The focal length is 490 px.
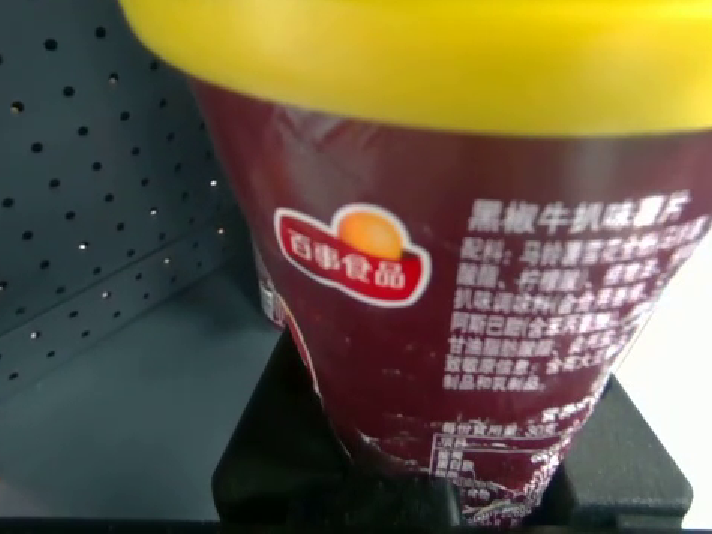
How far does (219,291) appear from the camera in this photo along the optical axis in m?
0.41

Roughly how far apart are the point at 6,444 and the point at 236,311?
0.17 meters

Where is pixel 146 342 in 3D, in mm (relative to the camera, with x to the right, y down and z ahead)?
(-152, 55, 372)

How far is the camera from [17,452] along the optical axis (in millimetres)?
310

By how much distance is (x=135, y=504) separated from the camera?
30.0 cm

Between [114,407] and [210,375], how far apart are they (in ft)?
0.21

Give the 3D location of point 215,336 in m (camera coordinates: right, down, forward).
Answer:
(-0.106, 0.053, 0.384)

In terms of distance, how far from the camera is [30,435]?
0.32 metres

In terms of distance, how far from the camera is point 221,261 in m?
0.43

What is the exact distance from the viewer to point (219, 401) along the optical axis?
35.0 cm

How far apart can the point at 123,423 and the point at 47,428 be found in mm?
44

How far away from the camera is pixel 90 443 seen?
32.0 centimetres

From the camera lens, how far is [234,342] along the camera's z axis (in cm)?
38.4

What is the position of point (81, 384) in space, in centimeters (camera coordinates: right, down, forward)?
(-18.3, 7.9, 34.4)

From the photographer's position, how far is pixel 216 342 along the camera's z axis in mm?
382
